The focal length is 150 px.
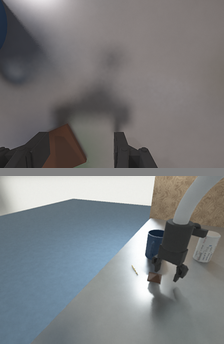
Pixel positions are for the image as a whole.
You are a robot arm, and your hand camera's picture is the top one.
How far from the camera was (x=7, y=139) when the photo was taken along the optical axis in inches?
6.57

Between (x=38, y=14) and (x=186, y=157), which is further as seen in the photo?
(x=186, y=157)

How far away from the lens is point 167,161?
0.171m

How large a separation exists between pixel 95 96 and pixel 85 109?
0.061 feet

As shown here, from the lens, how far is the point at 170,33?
5.85 inches

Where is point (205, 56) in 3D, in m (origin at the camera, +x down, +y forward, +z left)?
(-0.029, 0.152, -0.096)

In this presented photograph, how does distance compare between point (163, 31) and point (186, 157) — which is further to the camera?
point (186, 157)

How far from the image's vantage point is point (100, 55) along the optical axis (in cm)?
15.2

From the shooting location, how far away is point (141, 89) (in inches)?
6.21

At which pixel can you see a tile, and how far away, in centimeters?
(64, 149), 16.3 centimeters

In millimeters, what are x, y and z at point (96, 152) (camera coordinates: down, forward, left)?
(79, 169, 18)

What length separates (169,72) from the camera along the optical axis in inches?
6.09

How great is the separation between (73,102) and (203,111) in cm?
14.1

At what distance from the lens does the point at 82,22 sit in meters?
0.147

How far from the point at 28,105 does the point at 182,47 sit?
17.3 cm

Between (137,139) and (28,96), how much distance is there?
129 millimetres

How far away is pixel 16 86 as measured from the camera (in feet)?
0.516
